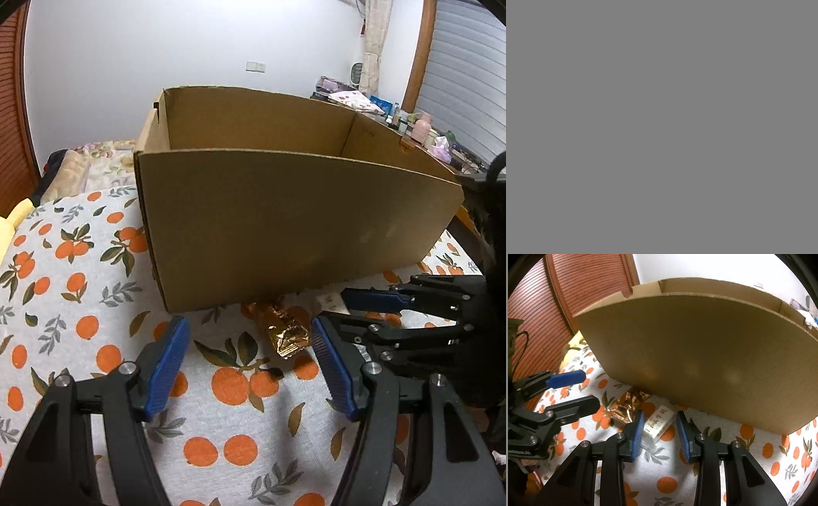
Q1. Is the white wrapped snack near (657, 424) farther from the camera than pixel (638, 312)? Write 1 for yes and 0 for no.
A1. 1

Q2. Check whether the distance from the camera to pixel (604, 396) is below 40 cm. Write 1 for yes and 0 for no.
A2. 1

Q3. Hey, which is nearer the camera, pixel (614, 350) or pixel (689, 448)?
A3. pixel (689, 448)

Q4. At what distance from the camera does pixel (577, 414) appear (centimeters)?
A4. 8.0 cm

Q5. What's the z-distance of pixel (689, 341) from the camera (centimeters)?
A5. 6.6 cm

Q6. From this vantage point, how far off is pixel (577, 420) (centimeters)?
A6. 8.0 cm

